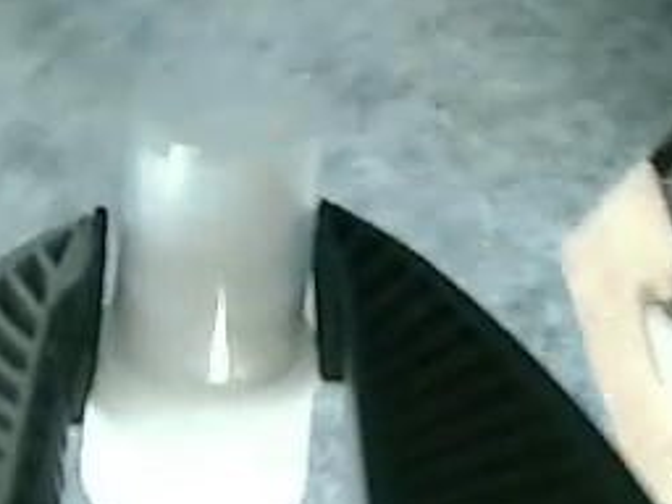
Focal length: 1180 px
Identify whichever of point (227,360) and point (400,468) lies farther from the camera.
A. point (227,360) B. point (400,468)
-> A
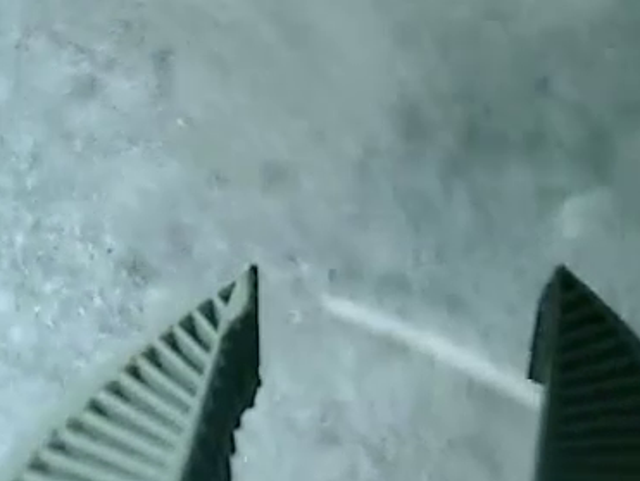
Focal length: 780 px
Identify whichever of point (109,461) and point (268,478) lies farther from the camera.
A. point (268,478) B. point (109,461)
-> A
